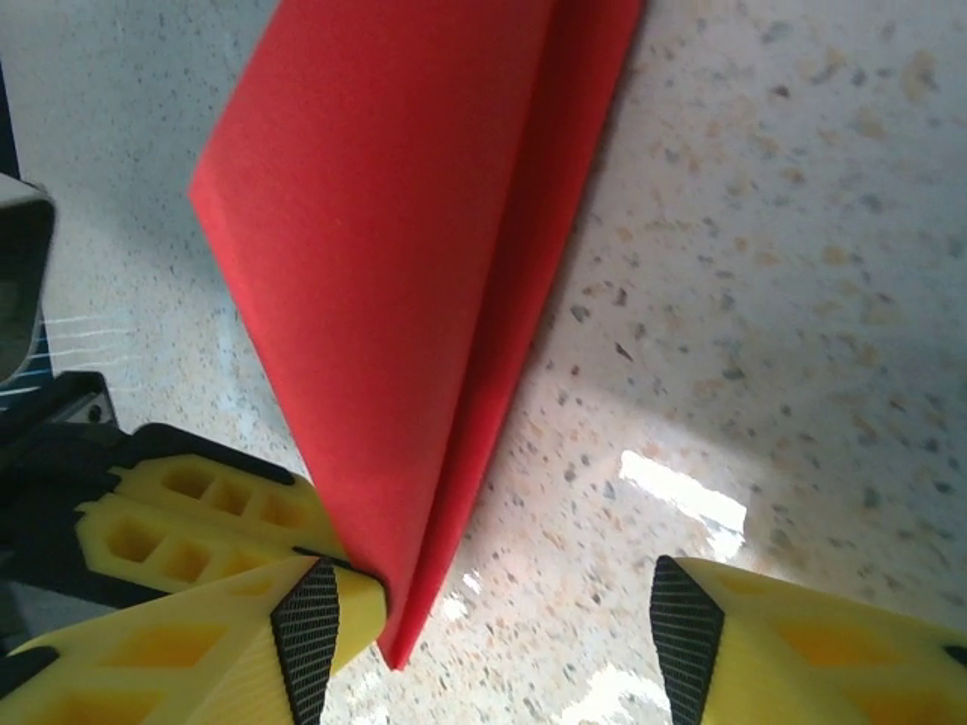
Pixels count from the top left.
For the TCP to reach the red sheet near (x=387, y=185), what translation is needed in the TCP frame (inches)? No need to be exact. left: 1 in, up: 2 in, forward: 1 in
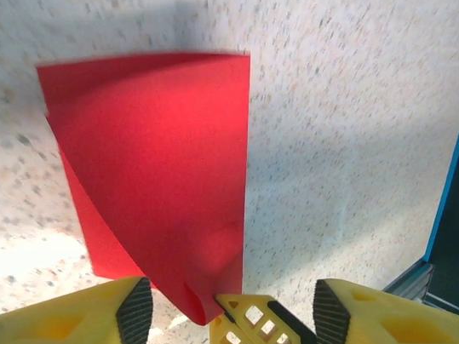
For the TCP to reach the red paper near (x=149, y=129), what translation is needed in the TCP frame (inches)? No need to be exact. left: 2 in, up: 1 in, forward: 3 in
